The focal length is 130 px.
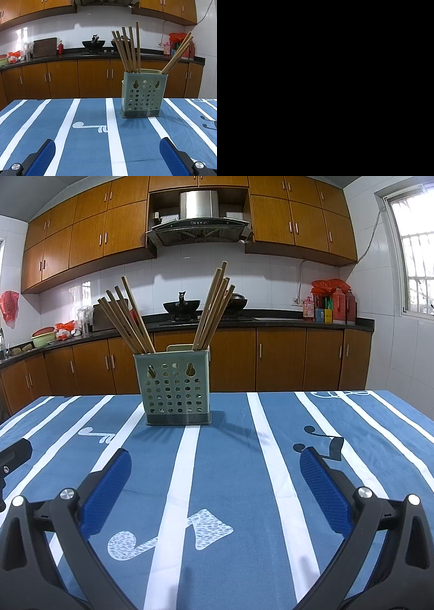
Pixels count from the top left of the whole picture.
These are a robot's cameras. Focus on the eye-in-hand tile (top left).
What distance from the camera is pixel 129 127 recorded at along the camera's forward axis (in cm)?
33.0

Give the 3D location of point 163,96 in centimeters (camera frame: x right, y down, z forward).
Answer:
(80.4, 10.9, 169.0)

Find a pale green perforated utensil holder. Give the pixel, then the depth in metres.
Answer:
(142, 96), 0.364 metres

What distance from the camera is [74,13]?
171.5 cm

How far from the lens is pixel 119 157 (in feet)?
0.74

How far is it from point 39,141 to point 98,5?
6.797ft

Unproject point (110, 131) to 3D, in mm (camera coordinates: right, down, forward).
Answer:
(6, 112, 315)

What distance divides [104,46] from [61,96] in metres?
1.02

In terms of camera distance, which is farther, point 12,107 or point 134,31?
point 134,31

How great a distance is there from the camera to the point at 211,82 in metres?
1.48

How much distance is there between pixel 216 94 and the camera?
137.6 cm

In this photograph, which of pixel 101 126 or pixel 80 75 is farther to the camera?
pixel 80 75

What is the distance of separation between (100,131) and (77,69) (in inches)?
48.13

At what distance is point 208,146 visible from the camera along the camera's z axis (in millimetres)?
225

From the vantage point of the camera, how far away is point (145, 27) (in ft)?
6.28

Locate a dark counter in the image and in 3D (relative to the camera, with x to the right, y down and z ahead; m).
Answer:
[67,56], at (-0.478, -0.379, 1.407)

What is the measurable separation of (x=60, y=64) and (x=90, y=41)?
18.50 inches

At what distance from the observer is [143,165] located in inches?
7.93

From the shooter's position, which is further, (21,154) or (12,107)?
(12,107)
